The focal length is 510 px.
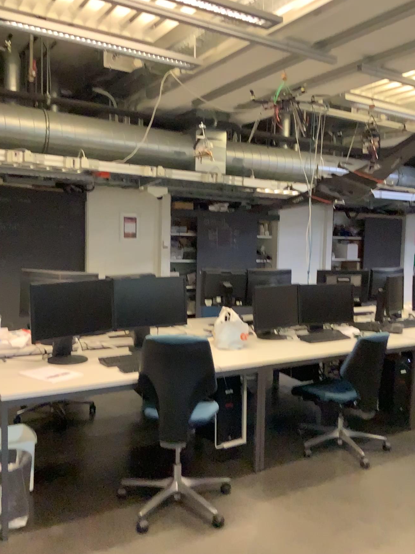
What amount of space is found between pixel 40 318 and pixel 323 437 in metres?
2.22

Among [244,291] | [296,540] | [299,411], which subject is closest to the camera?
[296,540]

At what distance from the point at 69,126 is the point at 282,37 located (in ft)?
7.48

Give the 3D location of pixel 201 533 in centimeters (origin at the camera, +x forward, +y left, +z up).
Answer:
(262, 3, -131)

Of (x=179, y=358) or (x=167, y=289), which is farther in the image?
(x=167, y=289)

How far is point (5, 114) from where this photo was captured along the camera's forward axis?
176 inches

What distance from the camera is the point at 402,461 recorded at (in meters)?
3.54

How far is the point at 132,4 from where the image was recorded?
2.89m

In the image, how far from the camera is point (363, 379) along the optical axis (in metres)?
3.57

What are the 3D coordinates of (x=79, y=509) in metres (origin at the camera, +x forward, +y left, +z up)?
(2.82, 0.71, -1.28)

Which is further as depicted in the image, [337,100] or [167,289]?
[337,100]

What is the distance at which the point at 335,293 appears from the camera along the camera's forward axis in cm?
450

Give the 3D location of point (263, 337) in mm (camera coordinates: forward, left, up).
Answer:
(4170, -457, -490)

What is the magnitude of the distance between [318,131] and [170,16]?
1.64 meters

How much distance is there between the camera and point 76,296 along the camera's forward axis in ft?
10.5

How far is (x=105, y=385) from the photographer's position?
108 inches

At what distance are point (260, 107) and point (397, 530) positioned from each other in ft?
12.3

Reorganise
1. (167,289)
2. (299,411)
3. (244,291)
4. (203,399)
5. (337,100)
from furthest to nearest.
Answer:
1. (244,291)
2. (299,411)
3. (337,100)
4. (167,289)
5. (203,399)

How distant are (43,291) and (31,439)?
902mm

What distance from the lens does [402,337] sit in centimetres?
428

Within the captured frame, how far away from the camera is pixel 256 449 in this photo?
342cm

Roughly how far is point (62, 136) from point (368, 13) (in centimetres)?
282

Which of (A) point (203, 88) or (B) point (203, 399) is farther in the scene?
(A) point (203, 88)
